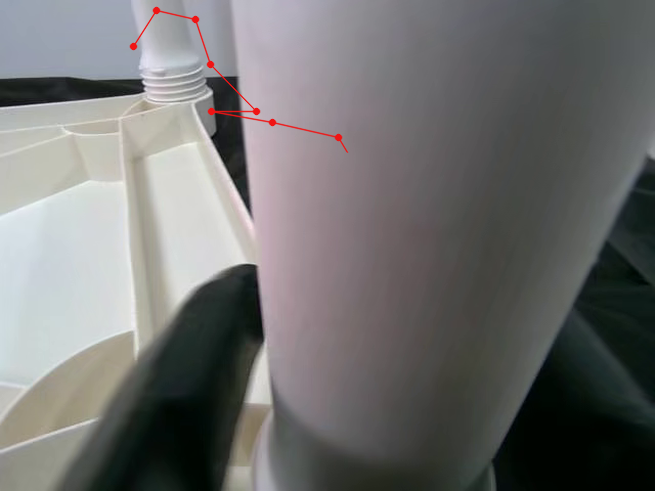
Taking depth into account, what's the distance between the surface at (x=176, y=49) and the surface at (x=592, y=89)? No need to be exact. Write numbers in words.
forty-five centimetres
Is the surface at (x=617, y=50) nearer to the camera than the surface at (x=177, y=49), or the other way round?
the surface at (x=617, y=50)
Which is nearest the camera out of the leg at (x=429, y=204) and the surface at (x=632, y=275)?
the leg at (x=429, y=204)
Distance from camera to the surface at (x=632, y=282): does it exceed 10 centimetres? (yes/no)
yes
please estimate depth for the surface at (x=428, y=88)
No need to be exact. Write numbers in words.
four centimetres
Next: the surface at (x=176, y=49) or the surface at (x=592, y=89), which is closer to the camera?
the surface at (x=592, y=89)
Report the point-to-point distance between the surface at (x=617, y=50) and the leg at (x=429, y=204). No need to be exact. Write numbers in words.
two centimetres
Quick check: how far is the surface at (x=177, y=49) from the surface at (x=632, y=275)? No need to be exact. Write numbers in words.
forty-two centimetres
